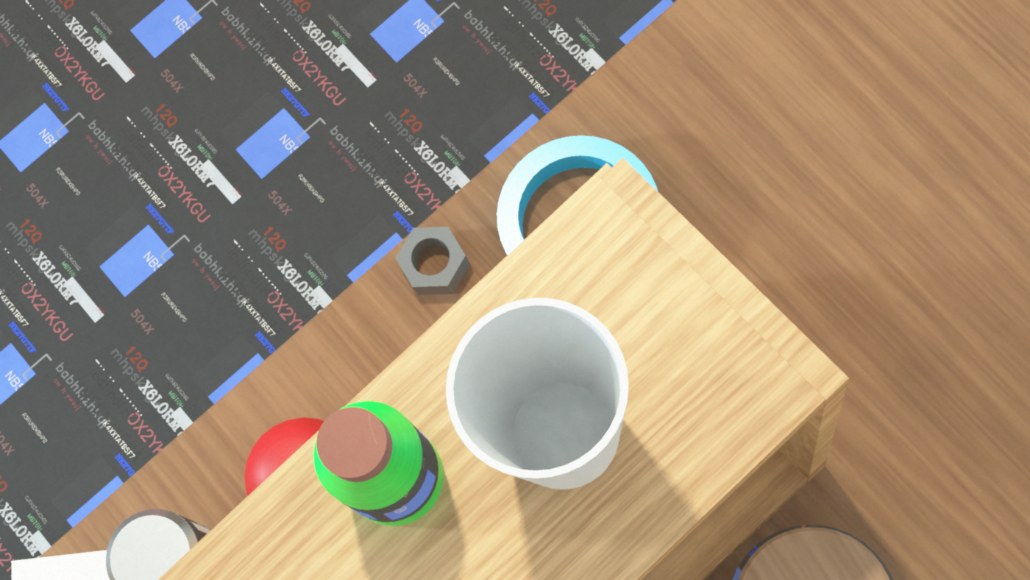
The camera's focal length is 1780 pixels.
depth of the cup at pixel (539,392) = 0.834 m
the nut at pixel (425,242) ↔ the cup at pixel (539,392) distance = 0.308 m
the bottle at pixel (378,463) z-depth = 0.741 m
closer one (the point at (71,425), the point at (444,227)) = the point at (444,227)
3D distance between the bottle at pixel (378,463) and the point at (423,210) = 1.421 m
